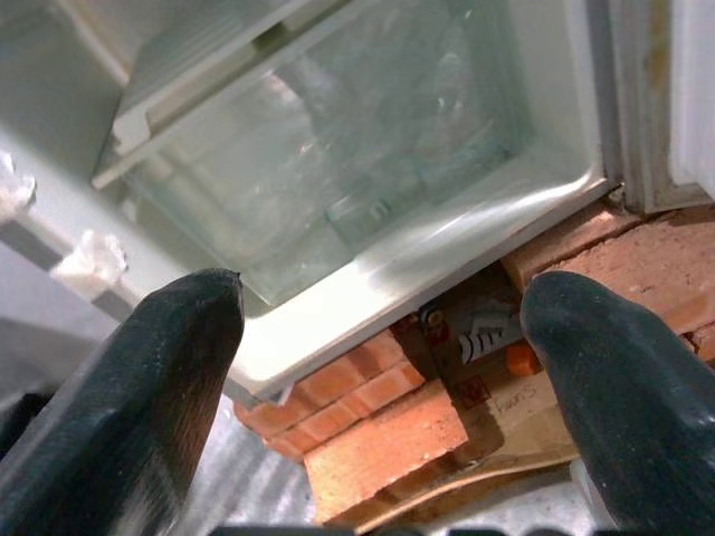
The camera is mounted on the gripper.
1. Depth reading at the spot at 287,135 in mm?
409 millimetres
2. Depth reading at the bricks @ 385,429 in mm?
562 millimetres
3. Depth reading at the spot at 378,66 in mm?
394 millimetres
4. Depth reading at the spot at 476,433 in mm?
568 millimetres
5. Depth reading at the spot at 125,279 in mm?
348 millimetres
